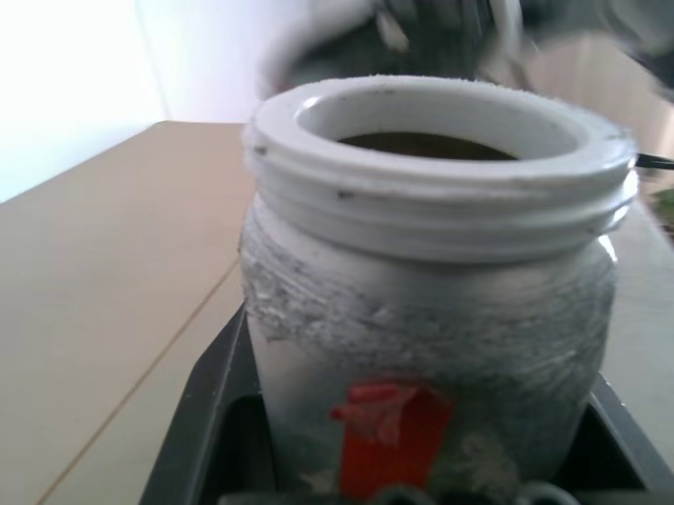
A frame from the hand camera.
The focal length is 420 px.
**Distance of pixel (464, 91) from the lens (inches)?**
2.4

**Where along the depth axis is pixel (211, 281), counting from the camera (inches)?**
15.1

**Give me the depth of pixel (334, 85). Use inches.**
2.4

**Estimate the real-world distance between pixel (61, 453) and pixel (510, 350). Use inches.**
11.6

